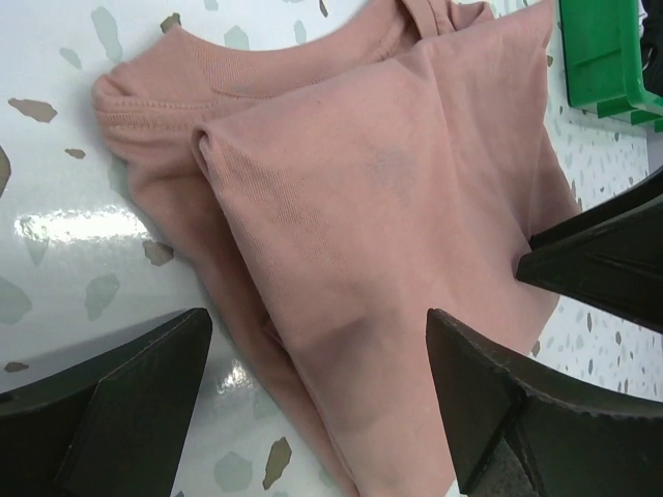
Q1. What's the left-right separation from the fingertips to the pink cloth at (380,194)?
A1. Best guess: 1.0 inches to the right.

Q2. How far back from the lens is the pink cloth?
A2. The depth is 6.3 inches.

